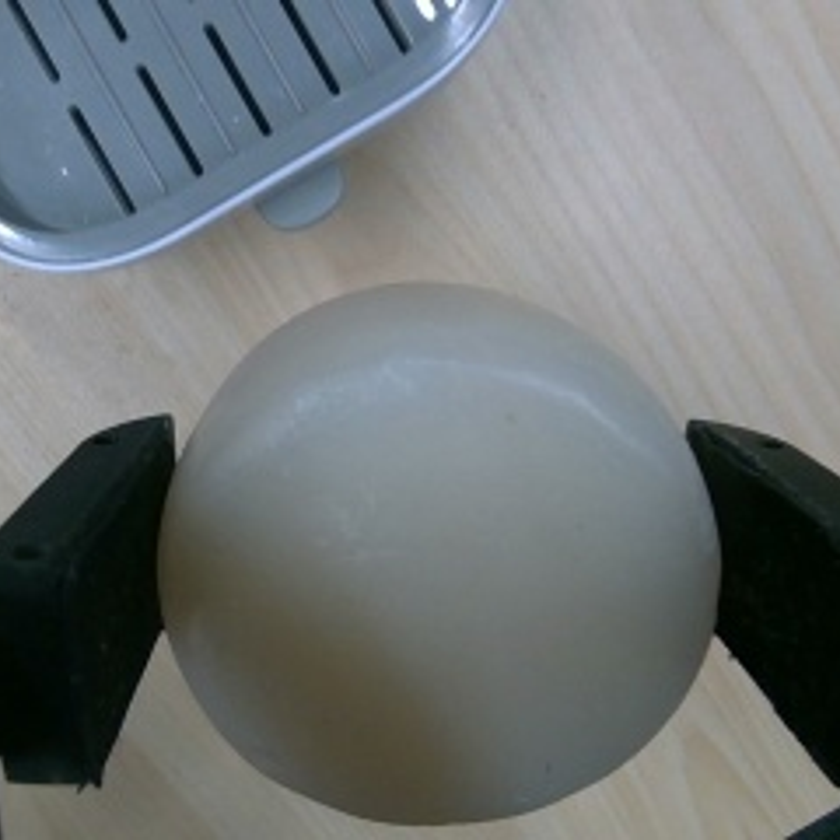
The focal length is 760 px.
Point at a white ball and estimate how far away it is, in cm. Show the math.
Position in the image: (439, 554)
Edge pixels: (162, 553), (715, 553)
Apparent size = 715 - 162 = 553 px
True size ≈ 5.9 cm
Depth = focal length × true size / apparent size = 760 × 5.9 / 553 = 8.1 cm
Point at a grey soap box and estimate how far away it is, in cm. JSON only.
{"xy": [89, 120], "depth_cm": 16.5}
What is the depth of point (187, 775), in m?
0.239
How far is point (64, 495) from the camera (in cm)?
7.7
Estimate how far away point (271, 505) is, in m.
0.075
